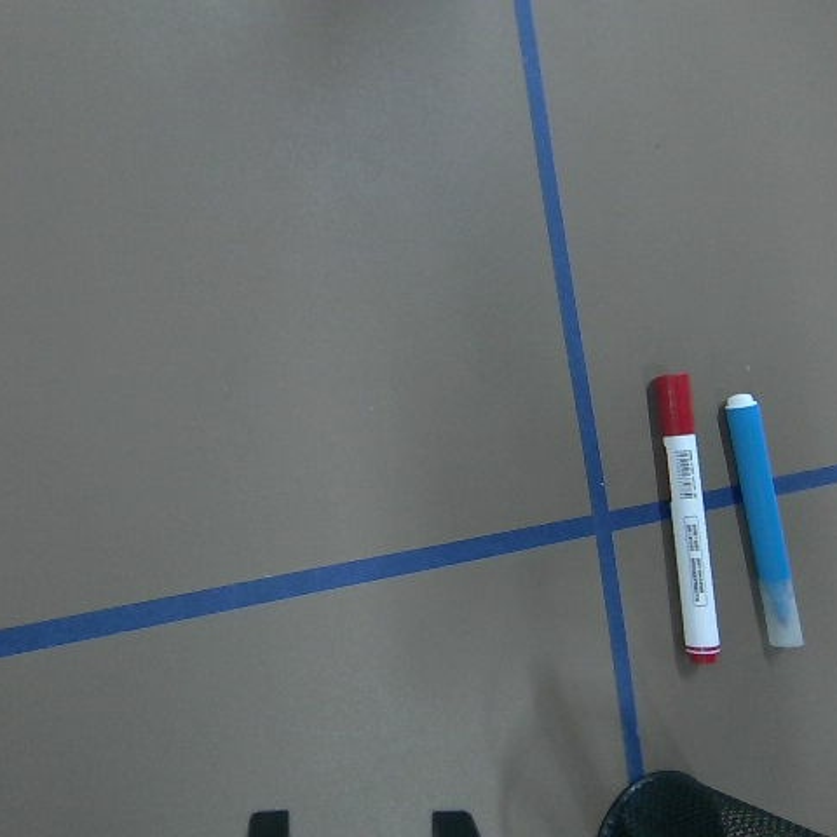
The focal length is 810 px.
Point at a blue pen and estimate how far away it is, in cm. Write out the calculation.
Position in the image: (743, 410)
Endpoints: (740, 395), (787, 645)
Span in pixels = √((787 − 740)² + (645 − 395)²) = 254 px
True span ≈ 13.2 cm
Depth = focal length × true span / span in pixels = 810 × 13.2 / 254 = 42.1 cm
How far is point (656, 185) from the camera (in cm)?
42.0
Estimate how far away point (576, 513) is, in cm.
38.8
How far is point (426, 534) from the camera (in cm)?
35.8
